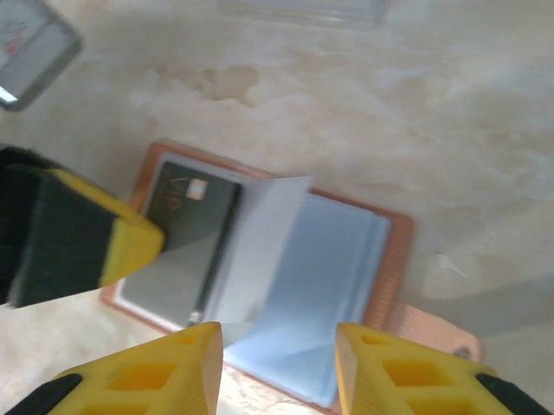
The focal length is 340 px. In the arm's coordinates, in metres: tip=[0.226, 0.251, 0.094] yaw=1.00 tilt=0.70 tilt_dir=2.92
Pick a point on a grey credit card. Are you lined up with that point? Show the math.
Grey credit card: pixel (193, 205)
Going straight down, the gripper lands at: (321, 313)
Gap right in the picture: about -0.071 m
Gap up in the picture: about 0.057 m
Picture right, in the arm's axes = (cos(yaw), sin(yaw)) = (cos(1.00), sin(1.00)) = (0.540, 0.841)
Picture up, in the arm's axes = (-sin(yaw), cos(yaw)) = (-0.841, 0.540)
Move = gap right * picture right + gap up * picture up = -0.071 * (0.540, 0.841) + 0.057 * (-0.841, 0.540) = (-0.086, -0.029) m
Target = tip + move = (0.226, 0.251) + (-0.086, -0.029) = (0.140, 0.222) m
Length of the move = sqrt((-0.086)^2 + (-0.029)^2) = 0.091 m
Lined up (within 0.02 m)? 0.091 >= 0.02, so no
